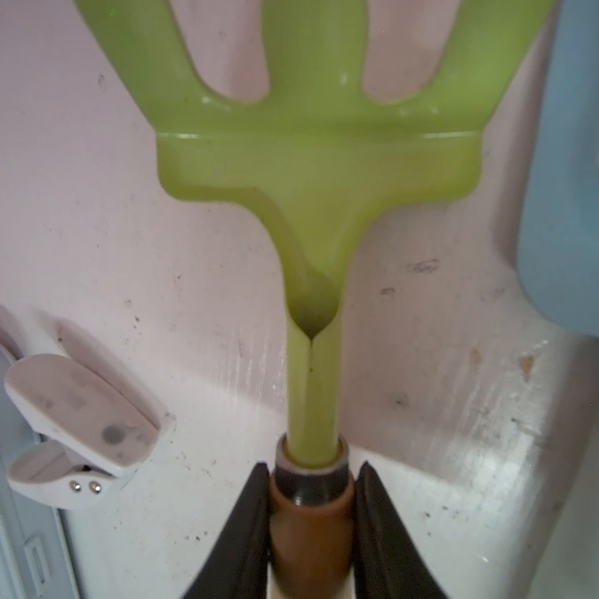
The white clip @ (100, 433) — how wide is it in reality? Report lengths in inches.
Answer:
2.0 inches
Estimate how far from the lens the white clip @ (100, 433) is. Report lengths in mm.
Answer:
122 millimetres
